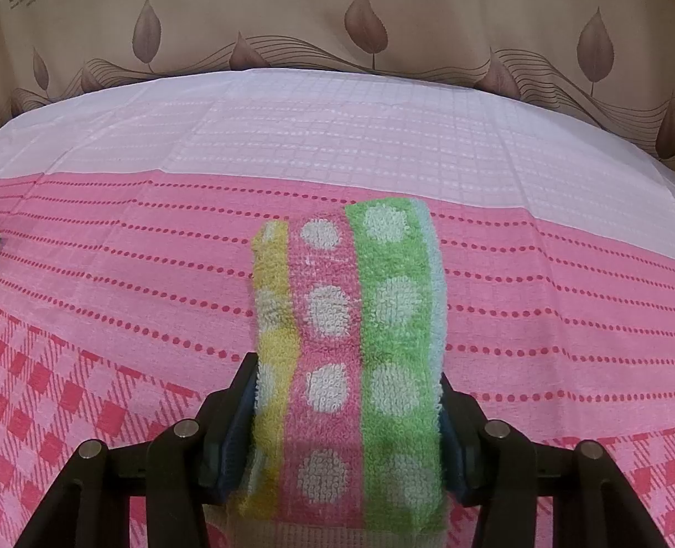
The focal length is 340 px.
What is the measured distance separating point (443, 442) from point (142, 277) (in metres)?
0.15

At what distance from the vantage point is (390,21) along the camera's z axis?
0.860ft

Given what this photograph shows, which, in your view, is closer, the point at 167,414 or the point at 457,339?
the point at 167,414

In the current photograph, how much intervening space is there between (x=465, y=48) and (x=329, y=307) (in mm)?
310

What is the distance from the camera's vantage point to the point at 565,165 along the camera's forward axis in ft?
0.74

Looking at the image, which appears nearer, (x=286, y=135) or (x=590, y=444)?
(x=590, y=444)

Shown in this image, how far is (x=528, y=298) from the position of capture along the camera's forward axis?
14.4cm

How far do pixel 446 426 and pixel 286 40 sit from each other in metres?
0.37

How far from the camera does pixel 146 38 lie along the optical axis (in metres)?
0.29

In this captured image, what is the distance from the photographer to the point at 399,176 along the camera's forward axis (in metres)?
0.20

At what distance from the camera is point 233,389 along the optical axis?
0.299 feet

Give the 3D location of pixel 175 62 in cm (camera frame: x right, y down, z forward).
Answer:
(-19.4, -25.3, 31.7)

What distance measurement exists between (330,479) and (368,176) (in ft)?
0.54

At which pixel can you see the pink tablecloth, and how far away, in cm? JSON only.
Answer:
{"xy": [562, 289], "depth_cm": 14.8}

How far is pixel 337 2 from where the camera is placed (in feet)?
0.84

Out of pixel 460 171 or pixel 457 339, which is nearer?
pixel 457 339

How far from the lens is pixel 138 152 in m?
0.22

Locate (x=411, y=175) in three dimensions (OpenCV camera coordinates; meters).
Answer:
(0.046, -0.061, 0.201)
